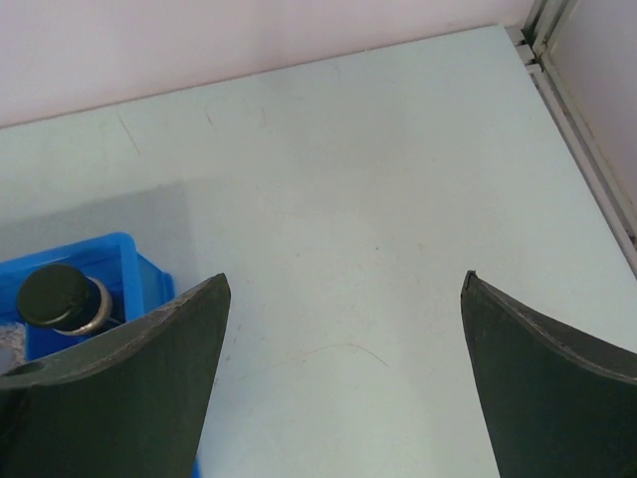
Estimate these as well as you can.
Query: In this picture, the dark vial seen at (x=64, y=299) is left of the gripper or right? Answer in a sentence.
Result: The answer is left.
Query: how far forward along the tool axis is the dark vial seen at (x=64, y=299) relative to the finger tips
Tell me briefly.
Result: Roughly 5.3cm ahead of the tips.
